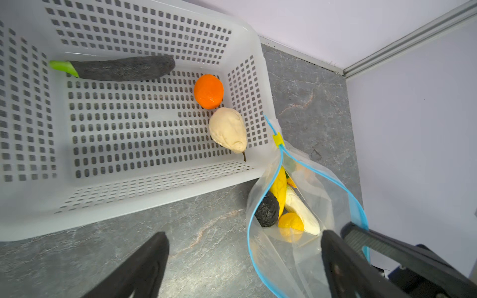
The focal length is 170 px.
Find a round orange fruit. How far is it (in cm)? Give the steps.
Pixel: (209, 91)
Edge pixels: (193, 91), (223, 91)
Size in the image = 223 - 193 = 30 px
Physical size ~ 5.6 cm
Distance from the camera = focal length * physical size / size in the image = 170 * 5.6 / 30 = 31.7 cm
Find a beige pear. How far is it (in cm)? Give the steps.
Pixel: (228, 130)
Edge pixels: (211, 116), (247, 140)
Size in the image = sqrt((247 - 211)**2 + (140 - 116)**2) = 43 px
Physical size ~ 7.7 cm
Distance from the camera = focal length * physical size / size in the image = 170 * 7.7 / 43 = 30.4 cm
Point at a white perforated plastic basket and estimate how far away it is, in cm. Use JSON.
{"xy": [129, 206], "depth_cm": 18.8}
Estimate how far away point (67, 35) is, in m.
0.24
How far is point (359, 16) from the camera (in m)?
0.46
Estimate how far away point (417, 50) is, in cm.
53.3
